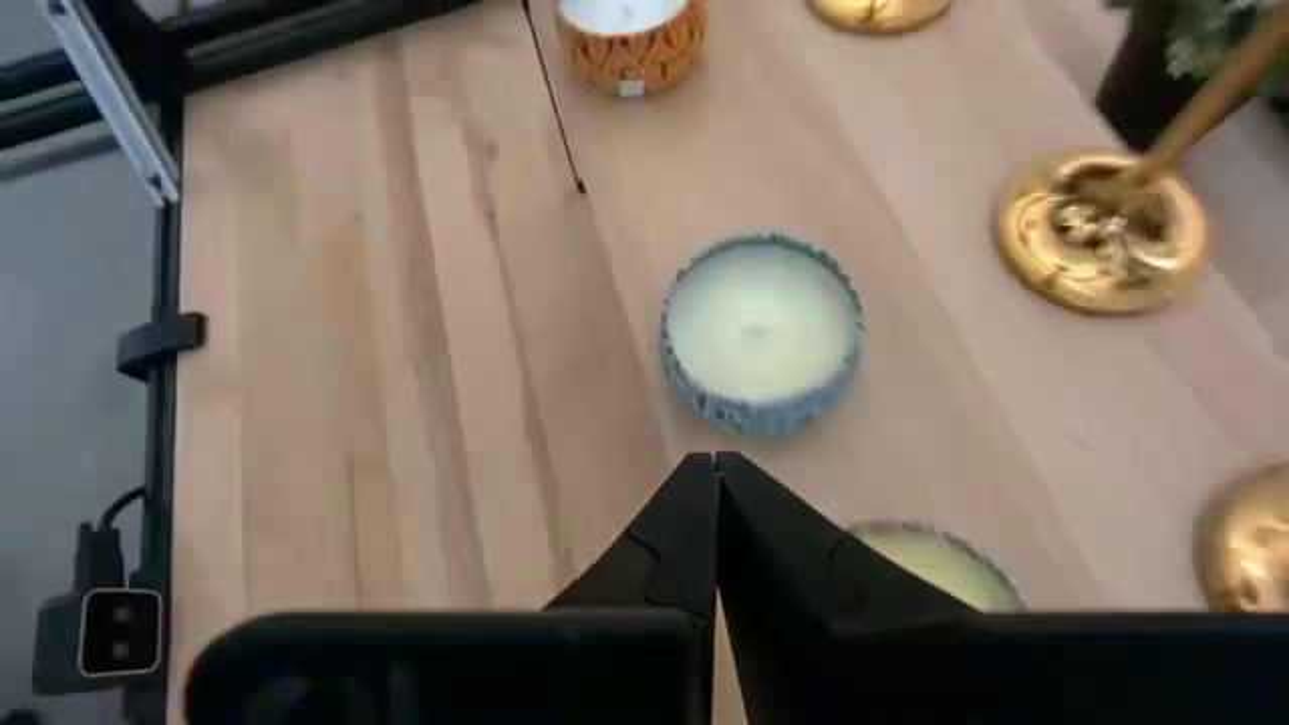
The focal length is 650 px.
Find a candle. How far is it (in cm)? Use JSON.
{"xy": [762, 319], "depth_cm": 20.1}
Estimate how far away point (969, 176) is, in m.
0.249
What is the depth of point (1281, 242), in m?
0.374
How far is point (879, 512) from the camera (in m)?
0.203
